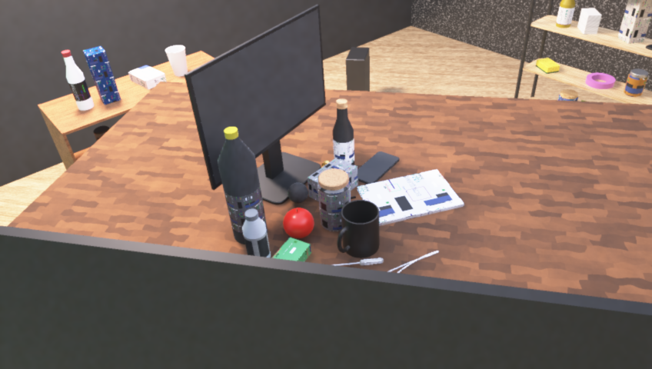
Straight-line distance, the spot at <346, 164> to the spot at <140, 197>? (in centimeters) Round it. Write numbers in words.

sixty-one centimetres

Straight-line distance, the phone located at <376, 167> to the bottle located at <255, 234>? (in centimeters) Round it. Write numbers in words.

forty-nine centimetres

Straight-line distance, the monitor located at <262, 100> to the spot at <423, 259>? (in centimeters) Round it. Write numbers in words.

fifty-eight centimetres

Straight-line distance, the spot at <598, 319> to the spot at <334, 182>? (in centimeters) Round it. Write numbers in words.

seventy centimetres

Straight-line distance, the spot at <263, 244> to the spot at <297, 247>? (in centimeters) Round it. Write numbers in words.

eight centimetres

